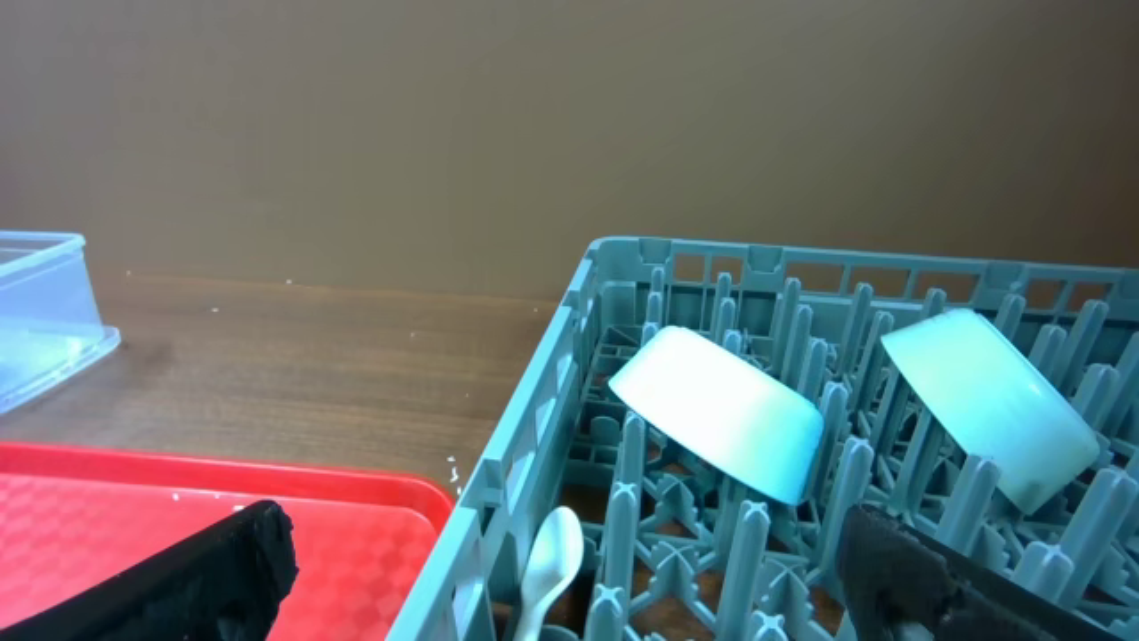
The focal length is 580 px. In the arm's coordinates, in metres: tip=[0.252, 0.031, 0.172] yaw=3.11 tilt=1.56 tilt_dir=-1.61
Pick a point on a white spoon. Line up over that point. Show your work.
White spoon: at (554, 568)
Spot straight below the gripper: below the image
Gap right in the image ≈ -0.003 m
Gap up in the image ≈ 0.126 m
Image right, in the arm's axes = (cos(yaw), sin(yaw)) = (cos(3.11), sin(3.11)) = (-1.000, 0.032)
Image up, in the arm's axes = (-sin(yaw), cos(yaw)) = (-0.032, -1.000)
Move = gap right · image right + gap up · image up = -0.003 · (-1.000, 0.032) + 0.126 · (-0.032, -1.000) = (-0.001, -0.126) m
New position = tip + move = (0.252, 0.031) + (-0.001, -0.126) = (0.251, -0.095) m
Distance to move = √((-0.001)² + (-0.126)²) = 0.126 m
Lined up before moving (within 0.02 m)? 0.126 ≥ 0.02, so no
